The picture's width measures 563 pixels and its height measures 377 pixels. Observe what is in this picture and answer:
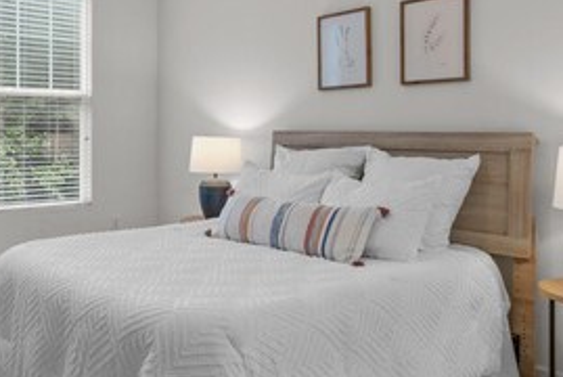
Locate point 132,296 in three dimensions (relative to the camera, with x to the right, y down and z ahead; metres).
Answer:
(-0.50, 0.36, 2.09)

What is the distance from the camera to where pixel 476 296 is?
9.69 ft

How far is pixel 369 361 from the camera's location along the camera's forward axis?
2.32 meters

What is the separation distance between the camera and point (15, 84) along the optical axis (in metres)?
4.25

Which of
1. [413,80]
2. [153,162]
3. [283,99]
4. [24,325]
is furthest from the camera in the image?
[153,162]

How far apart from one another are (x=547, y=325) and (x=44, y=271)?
2.30m

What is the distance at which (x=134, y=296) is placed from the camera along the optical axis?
2.09 meters

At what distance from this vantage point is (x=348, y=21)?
12.7ft

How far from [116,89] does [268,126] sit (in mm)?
1346

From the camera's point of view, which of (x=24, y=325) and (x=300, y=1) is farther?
(x=300, y=1)

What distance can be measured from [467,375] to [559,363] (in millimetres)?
661

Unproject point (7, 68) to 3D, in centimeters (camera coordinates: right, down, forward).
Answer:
(-195, -85, 419)

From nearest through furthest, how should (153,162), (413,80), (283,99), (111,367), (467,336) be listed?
(111,367), (467,336), (413,80), (283,99), (153,162)

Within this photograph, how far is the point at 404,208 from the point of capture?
301 centimetres

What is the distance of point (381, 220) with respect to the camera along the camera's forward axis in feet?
9.56

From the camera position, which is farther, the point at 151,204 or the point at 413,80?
the point at 151,204

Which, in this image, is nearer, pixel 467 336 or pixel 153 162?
pixel 467 336

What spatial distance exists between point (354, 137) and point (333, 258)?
4.02 feet

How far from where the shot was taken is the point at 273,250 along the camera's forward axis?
9.73 feet

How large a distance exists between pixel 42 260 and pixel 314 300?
43.4 inches

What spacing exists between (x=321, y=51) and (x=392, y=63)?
492mm

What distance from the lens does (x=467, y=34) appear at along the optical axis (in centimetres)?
345

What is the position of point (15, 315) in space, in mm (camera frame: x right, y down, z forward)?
(-1053, 507, 2411)
